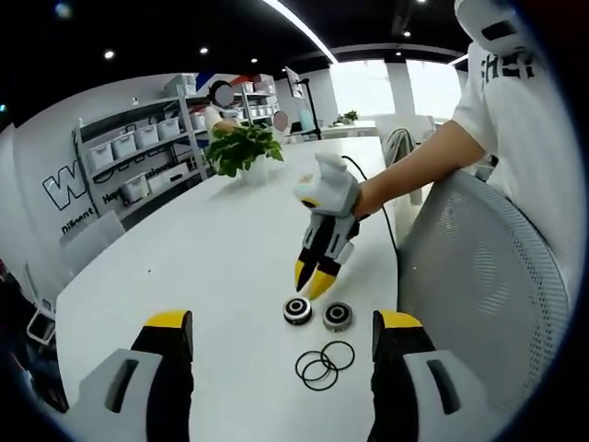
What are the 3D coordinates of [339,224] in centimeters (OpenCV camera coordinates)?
(6.7, -0.1, 26.5)

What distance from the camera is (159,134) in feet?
5.793

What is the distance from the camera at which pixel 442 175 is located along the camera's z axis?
0.783ft

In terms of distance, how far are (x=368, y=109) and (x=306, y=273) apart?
5.648 metres

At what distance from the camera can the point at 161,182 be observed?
204.5 cm

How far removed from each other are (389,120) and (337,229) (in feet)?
18.433

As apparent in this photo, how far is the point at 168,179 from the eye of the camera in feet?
6.993

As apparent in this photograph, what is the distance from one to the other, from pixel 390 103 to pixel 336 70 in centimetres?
178.0

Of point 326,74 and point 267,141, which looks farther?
point 326,74

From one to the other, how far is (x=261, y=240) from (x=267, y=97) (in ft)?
15.109

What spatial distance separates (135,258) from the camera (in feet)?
1.715

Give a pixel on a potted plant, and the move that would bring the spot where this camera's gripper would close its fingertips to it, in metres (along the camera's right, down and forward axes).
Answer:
(244,146), offset (-0.207, -0.400, 0.677)

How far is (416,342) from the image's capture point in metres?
0.066

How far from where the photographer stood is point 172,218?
76.8 cm

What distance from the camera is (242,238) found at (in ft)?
1.619

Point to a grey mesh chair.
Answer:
(479, 277)

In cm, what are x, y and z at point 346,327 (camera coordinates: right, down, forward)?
(7.6, 14.0, 23.3)

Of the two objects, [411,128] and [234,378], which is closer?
[234,378]

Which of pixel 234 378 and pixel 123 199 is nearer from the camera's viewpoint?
pixel 234 378
